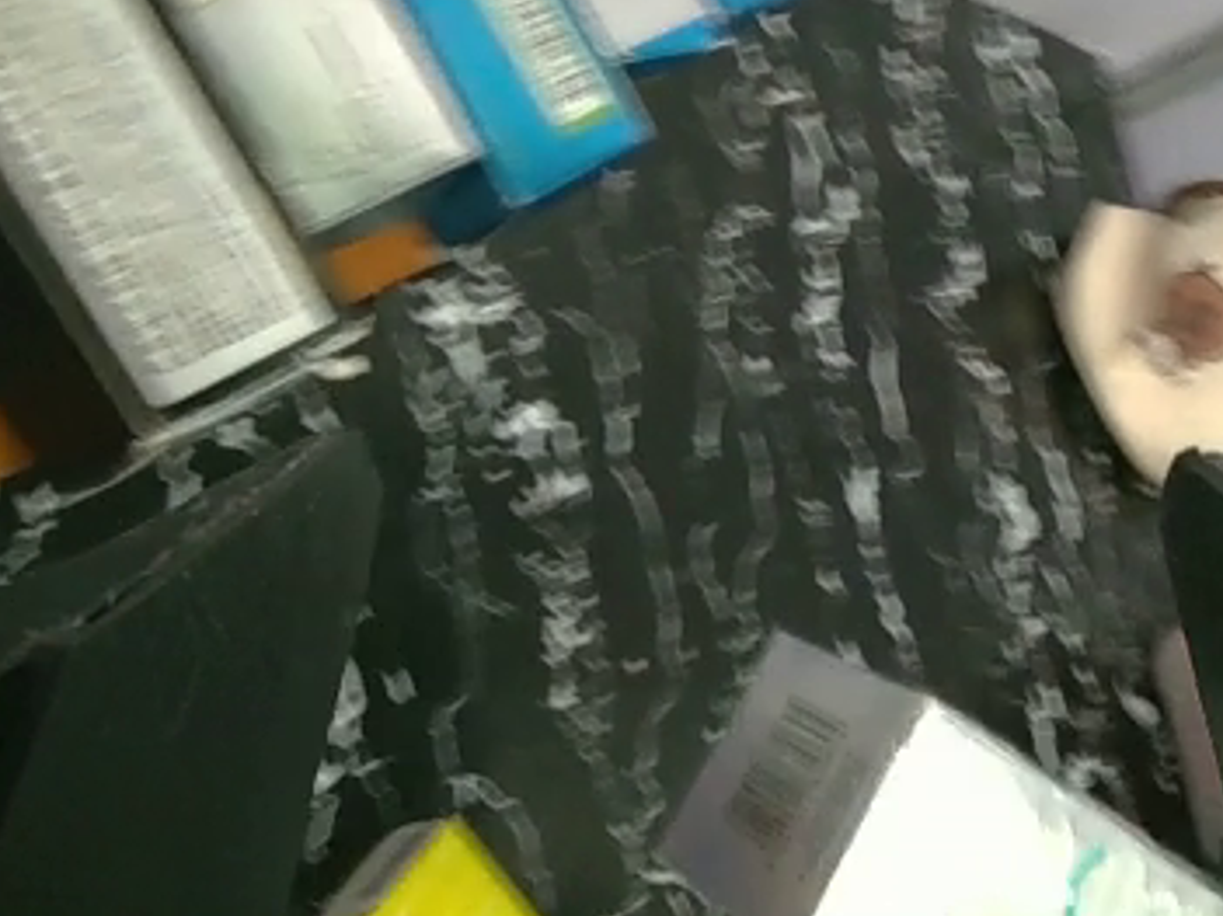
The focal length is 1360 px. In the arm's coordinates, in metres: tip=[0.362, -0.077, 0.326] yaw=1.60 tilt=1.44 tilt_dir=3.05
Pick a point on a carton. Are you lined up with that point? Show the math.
Carton: at (883, 841)
Where the gripper would land if lowered straight down: (271, 682)
Offset right in the picture ≈ 0.075 m
Offset up in the picture ≈ -0.023 m
Picture right, in the arm's axes = (cos(yaw), sin(yaw)) = (cos(1.60), sin(1.60)) = (-0.029, 1.000)
Picture up, in the arm's axes = (-sin(yaw), cos(yaw)) = (-1.000, -0.029)
Move = offset right · picture right + offset up · picture up = 0.075 · (-0.029, 1.000) + (-0.023) · (-1.000, -0.029) = (0.021, 0.076) m
Goal = tip + move = (0.362, -0.077) + (0.021, 0.076) = (0.383, -0.001) m
Distance to move = √(0.021² + 0.076²) = 0.079 m
Lined up (within 0.02 m)? 0.079 ≥ 0.02, so no
